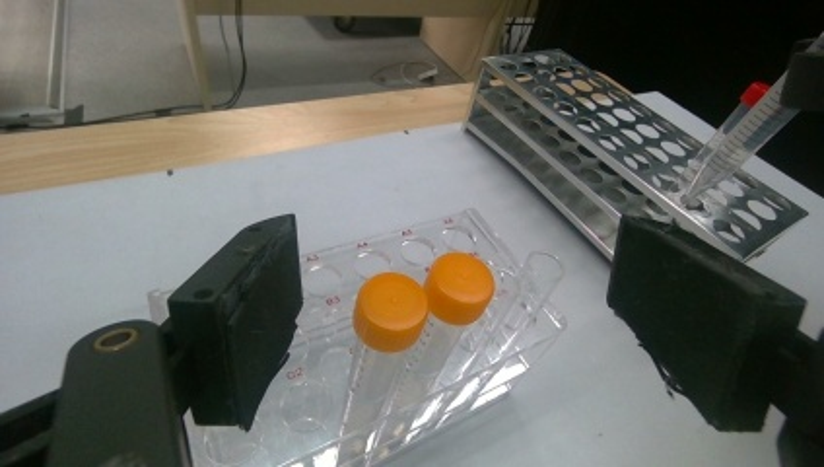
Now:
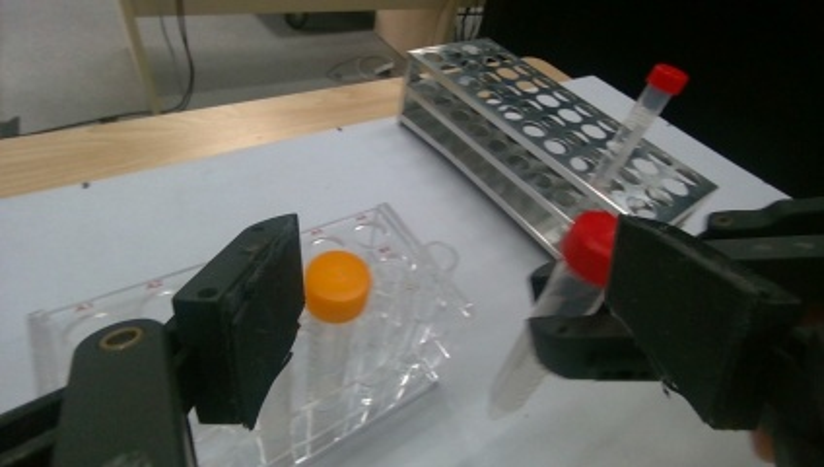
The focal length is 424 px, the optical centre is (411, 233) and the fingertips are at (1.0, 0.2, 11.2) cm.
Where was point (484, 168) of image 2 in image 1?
[550, 178]
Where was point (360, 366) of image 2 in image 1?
[454, 369]
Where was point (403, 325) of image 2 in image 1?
[493, 331]
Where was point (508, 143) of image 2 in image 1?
[579, 155]
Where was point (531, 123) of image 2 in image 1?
[607, 137]
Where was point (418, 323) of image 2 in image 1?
[507, 330]
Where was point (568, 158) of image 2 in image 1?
[649, 174]
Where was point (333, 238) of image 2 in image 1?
[423, 240]
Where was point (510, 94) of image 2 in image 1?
[582, 106]
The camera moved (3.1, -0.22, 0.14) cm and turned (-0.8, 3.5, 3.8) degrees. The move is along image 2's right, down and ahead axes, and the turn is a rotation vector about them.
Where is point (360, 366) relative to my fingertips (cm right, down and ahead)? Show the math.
Same point in image 1: (454, 369)
Lens distortion: small
With the camera's turn undone = (454, 369) rotated by (0.8, -3.5, -3.8) degrees = (436, 360)
Parallax in x = 436 - 360 = 76 px
Pixels from centre = 436 - 411 = 25 px
Depth = (focal length * move right - pixels from centre * move ahead) / parallax = (424 * 3.1 - 25 * 0.14) / 76 = (1314.4 - 3.5) / 76 = 1310.9 / 76 = 17.2 cm
Right of the camera = (x - centre x) * depth / focal length = (360 - 411) * 17.2 / 424 = -2.1 cm
Down from the camera = (y - centre y) * depth / focal length = (366 - 233) * 17.2 / 424 = 5.4 cm
From the fingertips = (right, down, depth) - fingertips = (-2.1, 5.4, 17.2) - (1.0, 0.2, 11.2) = (-3.1, 5.2, 6.0) cm
Between the fingers? no
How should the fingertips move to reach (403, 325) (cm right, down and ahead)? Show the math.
Same point in image 1: (493, 331)
Lens distortion: small
With the camera's turn undone = (493, 331) rotated by (0.8, -3.5, -3.8) degrees = (472, 319)
Parallax in x = 472 - 403 = 69 px
Pixels from centre = 472 - 411 = 61 px
Depth = (focal length * move right - pixels from centre * move ahead) / parallax = (424 * 3.1 - 61 * 0.14) / 69 = (1314.4 - 8.54) / 69 = 1305.86 / 69 = 18.9 cm
Right of the camera = (x - centre x) * depth / focal length = (403 - 411) * 18.9 / 424 = -0.4 cm
Down from the camera = (y - centre y) * depth / focal length = (325 - 233) * 18.9 / 424 = 4.1 cm
From the fingertips = (right, down, depth) - fingertips = (-0.4, 4.1, 18.9) - (1.0, 0.2, 11.2) = (-1.4, 3.9, 7.7) cm
Between the fingers? no
